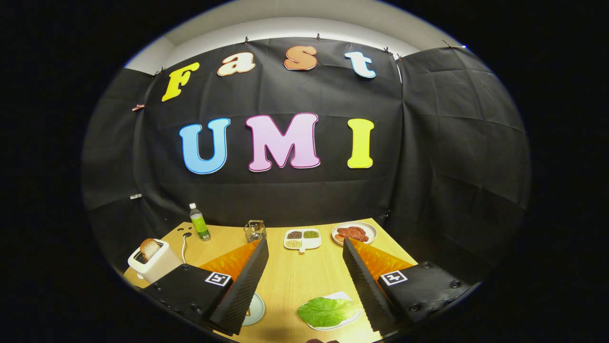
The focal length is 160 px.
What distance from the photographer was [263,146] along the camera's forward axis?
0.740 m

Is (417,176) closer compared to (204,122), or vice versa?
(204,122)

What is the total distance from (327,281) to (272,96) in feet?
3.081

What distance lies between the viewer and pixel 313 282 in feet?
1.248

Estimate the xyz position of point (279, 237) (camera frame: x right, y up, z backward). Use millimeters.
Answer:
(-144, -325, -691)

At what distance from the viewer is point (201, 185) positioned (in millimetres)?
735

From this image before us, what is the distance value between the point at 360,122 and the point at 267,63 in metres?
0.679

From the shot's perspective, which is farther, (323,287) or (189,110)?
(189,110)

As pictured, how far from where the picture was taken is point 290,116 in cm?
72.9

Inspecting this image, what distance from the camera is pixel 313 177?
0.813 m

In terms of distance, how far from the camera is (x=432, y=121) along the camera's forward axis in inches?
26.34

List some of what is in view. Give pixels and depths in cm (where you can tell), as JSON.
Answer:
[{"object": "pale plate", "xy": [254, 310]}, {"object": "white toaster", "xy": [154, 261]}, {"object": "small wire holder", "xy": [255, 230]}, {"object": "wooden table", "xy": [295, 276], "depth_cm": 41.3}, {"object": "green leafy greens", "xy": [326, 310]}, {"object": "green bottle", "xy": [199, 222], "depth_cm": 57.1}]

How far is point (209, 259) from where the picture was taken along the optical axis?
17.66 inches

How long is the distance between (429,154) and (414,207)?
0.399 meters

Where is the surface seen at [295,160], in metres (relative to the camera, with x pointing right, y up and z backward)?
(-0.069, 0.101, -0.778)

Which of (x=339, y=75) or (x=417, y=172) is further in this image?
(x=417, y=172)

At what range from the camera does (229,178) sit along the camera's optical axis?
0.751m

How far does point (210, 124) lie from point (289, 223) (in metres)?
0.777
